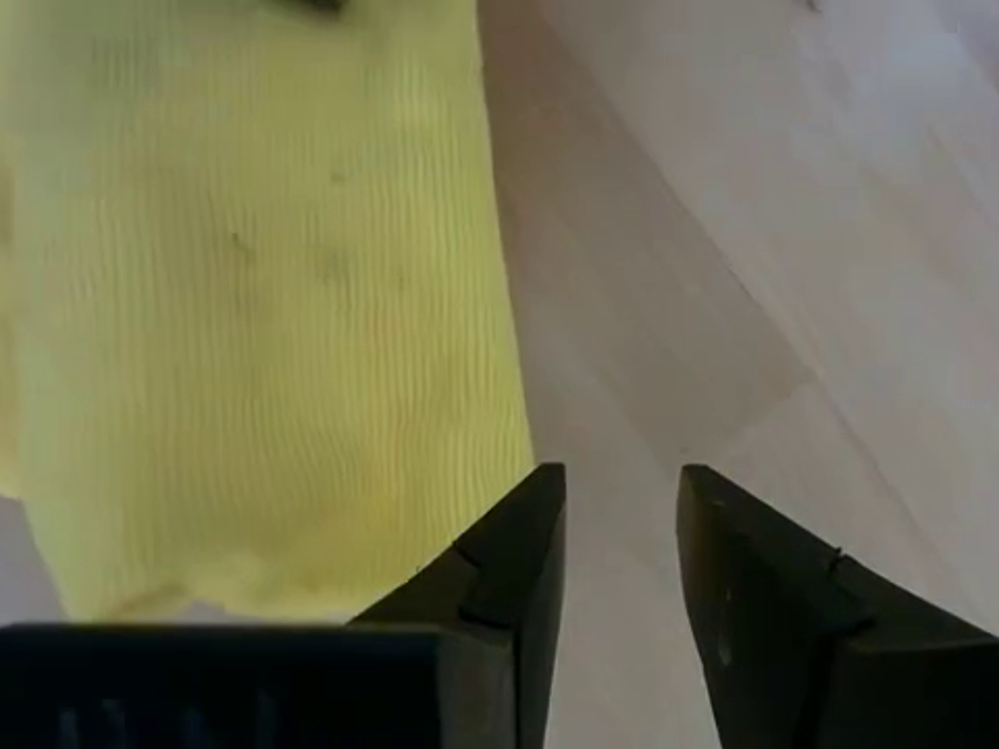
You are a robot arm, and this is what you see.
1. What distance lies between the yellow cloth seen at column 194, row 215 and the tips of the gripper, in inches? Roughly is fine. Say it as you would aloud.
four inches
